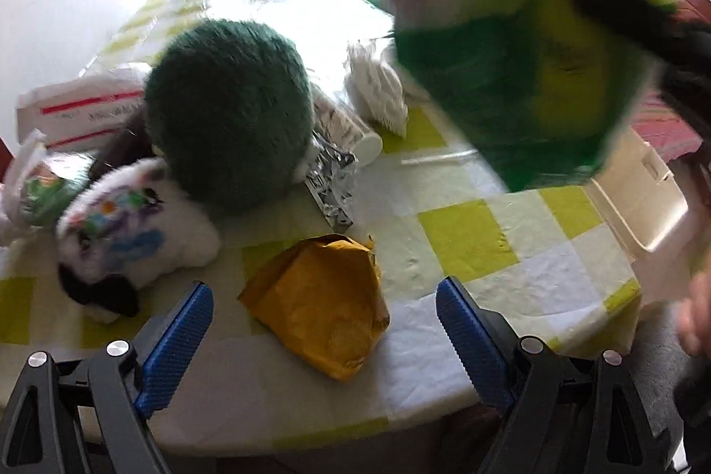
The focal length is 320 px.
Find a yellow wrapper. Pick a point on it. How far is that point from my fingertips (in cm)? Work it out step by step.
Where the fingertips would meet: at (323, 277), depth ≈ 13.1 cm
Yellow wrapper: at (325, 305), depth ≈ 14.4 cm
Ahead = object depth - fingertip depth = 14.4 - 13.1 = 1.3 cm
Right of the fingertips ≈ 0.1 cm
Down from the fingertips ≈ 1.7 cm
Distance = √(ahead² + right² + down²) = √(1.3² + 0.1² + 1.7²) = 2.1 cm
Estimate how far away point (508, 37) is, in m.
0.069
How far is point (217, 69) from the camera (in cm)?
13.8
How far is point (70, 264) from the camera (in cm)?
12.7
